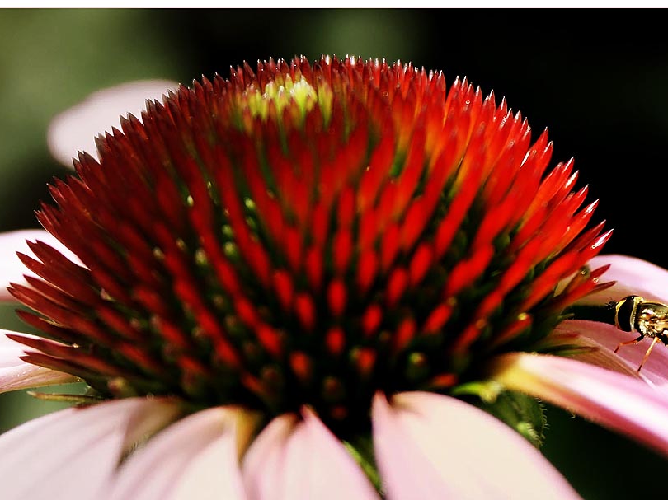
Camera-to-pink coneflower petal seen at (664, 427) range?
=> Its depth is about 7.0 centimeters.
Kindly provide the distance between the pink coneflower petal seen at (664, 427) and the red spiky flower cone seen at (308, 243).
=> It comes to 2.5 centimeters.
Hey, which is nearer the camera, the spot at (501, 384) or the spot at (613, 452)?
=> That's the spot at (501, 384).
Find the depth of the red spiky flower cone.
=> Estimated at 7.5 centimeters.
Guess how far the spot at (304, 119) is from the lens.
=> 7.9 centimeters.
